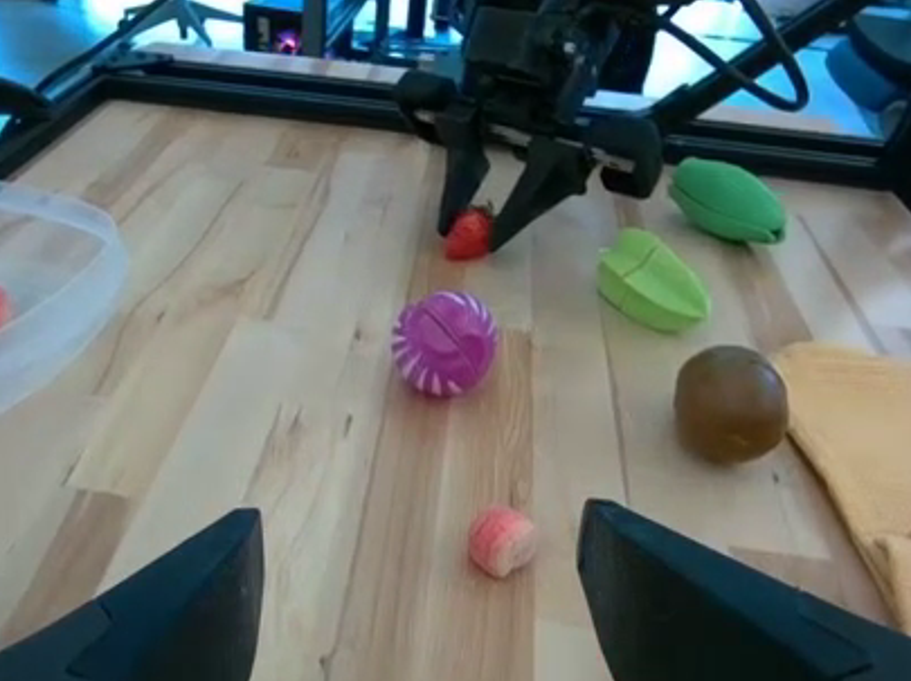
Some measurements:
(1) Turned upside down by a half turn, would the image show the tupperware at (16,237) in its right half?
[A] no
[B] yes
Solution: B
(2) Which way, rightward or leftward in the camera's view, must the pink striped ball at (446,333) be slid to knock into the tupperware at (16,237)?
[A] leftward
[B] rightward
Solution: A
